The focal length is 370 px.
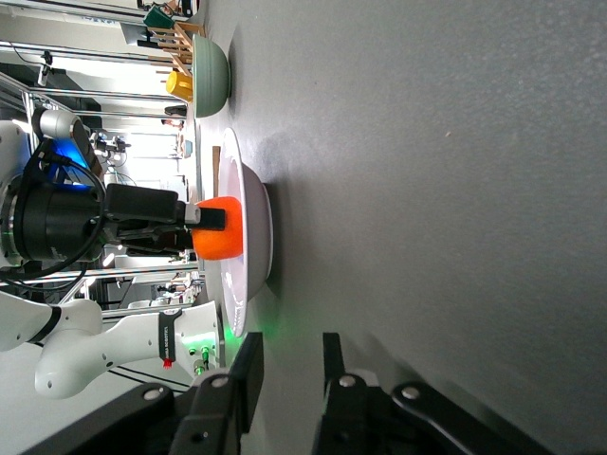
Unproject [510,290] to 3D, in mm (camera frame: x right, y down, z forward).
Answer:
(56, 17, 99)

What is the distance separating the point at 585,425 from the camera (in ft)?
0.268

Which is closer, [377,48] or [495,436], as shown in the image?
[495,436]

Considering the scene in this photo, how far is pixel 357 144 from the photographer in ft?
0.597

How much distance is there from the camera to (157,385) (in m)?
0.115

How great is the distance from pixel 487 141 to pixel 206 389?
11.2cm

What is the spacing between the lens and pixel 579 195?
81mm

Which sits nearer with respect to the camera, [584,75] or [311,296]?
[584,75]

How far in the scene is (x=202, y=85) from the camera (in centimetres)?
56.2

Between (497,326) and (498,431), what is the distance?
0.100 feet

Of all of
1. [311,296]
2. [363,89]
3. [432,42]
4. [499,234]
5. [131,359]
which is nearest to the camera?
[499,234]

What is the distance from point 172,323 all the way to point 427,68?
903 mm

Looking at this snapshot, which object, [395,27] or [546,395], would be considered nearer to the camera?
[546,395]

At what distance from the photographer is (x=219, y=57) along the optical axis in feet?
1.889

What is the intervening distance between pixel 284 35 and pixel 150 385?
275 mm

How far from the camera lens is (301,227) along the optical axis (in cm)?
27.0

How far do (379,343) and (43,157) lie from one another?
0.374 m

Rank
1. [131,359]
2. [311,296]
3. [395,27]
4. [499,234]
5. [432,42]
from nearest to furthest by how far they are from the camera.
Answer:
[499,234] → [432,42] → [395,27] → [311,296] → [131,359]

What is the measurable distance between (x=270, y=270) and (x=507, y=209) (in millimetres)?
286

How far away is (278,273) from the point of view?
0.339m

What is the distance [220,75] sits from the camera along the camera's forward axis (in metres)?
0.575

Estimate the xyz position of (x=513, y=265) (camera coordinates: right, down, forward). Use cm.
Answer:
(5.6, 1.0, 9.8)

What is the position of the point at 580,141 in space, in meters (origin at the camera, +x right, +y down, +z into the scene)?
(0.061, -0.019, 0.081)
